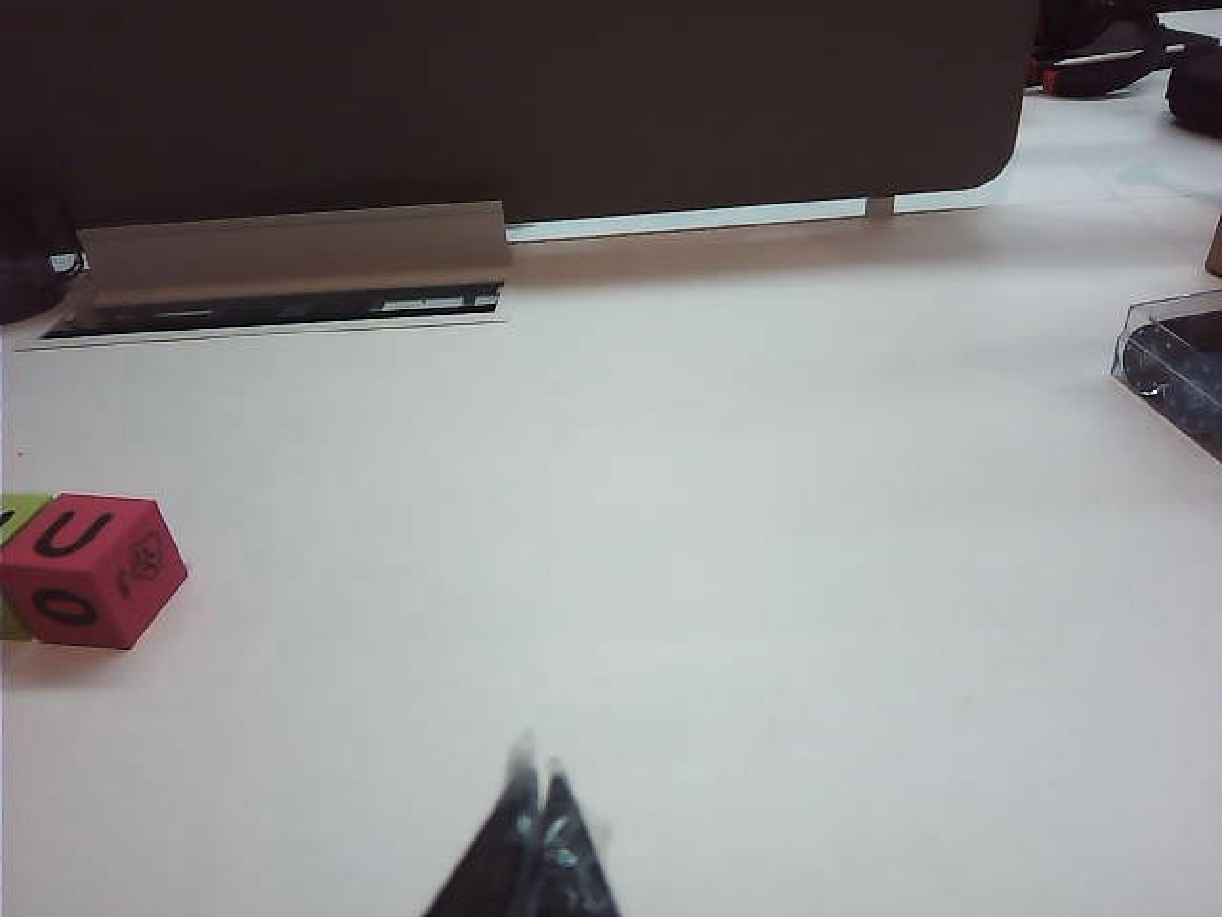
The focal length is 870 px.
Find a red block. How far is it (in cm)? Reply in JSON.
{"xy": [90, 572], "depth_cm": 38.2}
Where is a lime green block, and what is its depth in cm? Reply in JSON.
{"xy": [20, 507], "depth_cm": 42.6}
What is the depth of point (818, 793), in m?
0.320
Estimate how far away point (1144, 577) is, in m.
0.396
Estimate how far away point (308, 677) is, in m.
0.387
